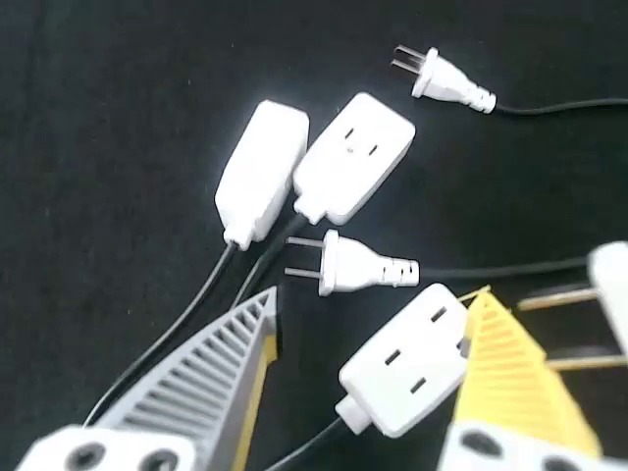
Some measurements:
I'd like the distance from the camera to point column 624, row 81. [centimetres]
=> Roughly 23.3 cm
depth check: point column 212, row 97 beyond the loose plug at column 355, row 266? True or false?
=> True
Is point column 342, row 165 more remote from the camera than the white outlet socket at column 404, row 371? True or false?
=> True
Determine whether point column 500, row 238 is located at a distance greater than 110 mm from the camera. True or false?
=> True
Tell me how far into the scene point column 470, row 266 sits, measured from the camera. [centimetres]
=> Roughly 18.8 cm
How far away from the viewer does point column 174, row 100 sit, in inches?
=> Roughly 8.3 in
